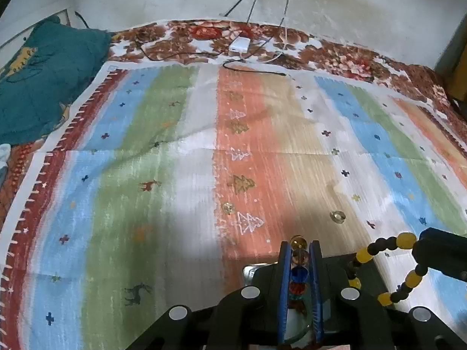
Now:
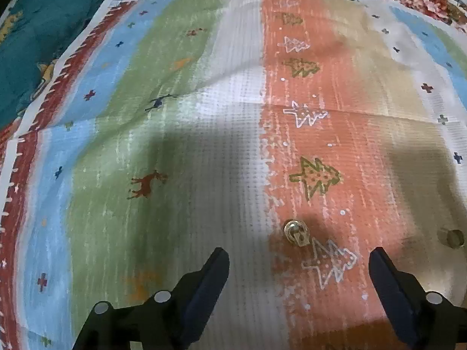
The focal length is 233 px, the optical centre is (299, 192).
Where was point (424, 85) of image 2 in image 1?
[324, 132]
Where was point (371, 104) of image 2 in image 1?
[280, 147]
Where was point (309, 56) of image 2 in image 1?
[243, 121]
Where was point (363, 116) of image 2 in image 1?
[273, 154]
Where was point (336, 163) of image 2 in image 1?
[253, 177]
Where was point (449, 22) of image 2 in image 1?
[371, 79]
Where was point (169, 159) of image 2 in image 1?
[162, 174]
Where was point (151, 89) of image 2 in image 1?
[149, 137]
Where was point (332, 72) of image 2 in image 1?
[257, 130]
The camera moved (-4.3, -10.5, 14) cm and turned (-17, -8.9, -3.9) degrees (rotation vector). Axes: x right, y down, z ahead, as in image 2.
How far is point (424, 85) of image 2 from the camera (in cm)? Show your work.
In image 1: (324, 132)
Lens distortion: too large to triangulate
Depth ≈ 28.0 cm
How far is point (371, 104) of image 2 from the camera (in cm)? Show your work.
In image 1: (280, 147)
Lens distortion: too large to triangulate
Depth ≈ 24.0 cm
